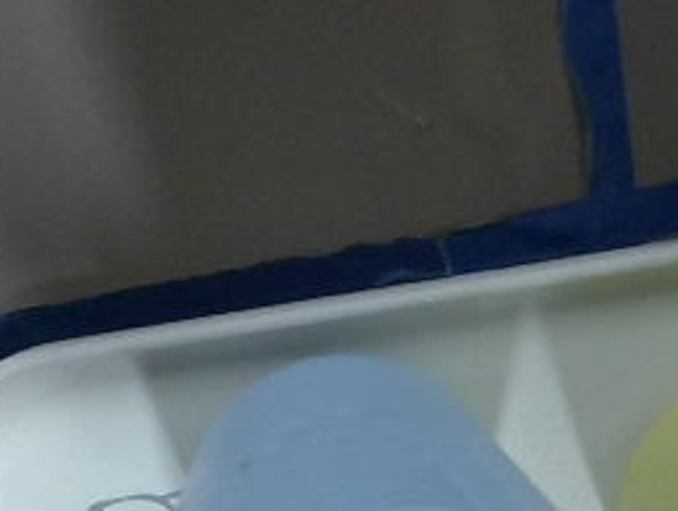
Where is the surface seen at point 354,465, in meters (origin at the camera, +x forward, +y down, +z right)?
(0.171, 0.030, 0.002)

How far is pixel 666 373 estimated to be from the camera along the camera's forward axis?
225mm

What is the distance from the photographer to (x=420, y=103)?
0.706 ft

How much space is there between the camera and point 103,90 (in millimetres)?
213

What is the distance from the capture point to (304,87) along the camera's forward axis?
0.702ft

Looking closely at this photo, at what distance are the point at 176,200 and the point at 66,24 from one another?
0.034 meters

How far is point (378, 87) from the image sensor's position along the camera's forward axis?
21.4cm

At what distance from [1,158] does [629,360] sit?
0.119 m

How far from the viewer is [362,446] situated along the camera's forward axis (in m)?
0.179

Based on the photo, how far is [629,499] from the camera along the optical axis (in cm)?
22.1

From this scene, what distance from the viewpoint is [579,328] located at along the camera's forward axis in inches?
8.72

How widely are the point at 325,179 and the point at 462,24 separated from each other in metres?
0.035

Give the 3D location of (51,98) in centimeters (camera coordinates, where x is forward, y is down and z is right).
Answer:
(21.3, -2.7, -4.9)

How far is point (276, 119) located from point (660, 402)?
88mm

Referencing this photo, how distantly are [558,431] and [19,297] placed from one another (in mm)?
103

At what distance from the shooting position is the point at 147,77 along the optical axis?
8.38 inches

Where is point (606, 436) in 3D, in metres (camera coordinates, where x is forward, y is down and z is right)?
(0.229, 0.034, 0.051)

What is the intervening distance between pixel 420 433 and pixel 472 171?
54 mm
